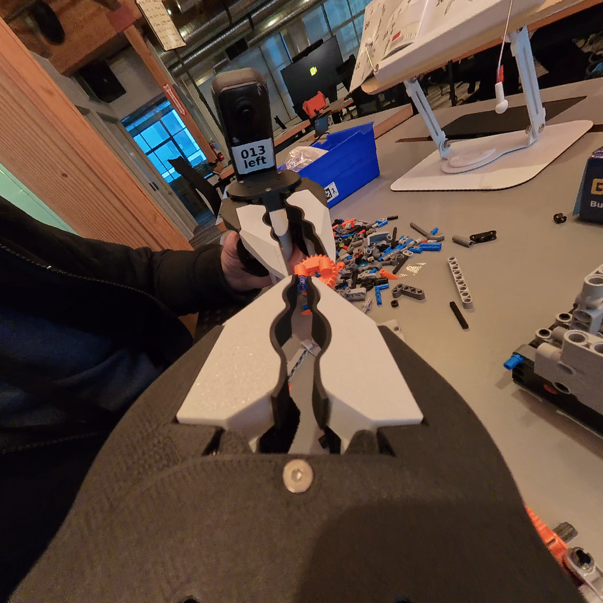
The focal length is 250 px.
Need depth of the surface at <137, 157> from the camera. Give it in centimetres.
Approximately 497.6 centimetres.
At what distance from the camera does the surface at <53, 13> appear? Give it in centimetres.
Approximately 330.0 centimetres.
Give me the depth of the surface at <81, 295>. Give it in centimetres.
Approximately 28.1 centimetres.
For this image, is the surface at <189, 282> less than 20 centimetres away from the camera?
No.
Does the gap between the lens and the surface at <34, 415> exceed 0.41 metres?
No.
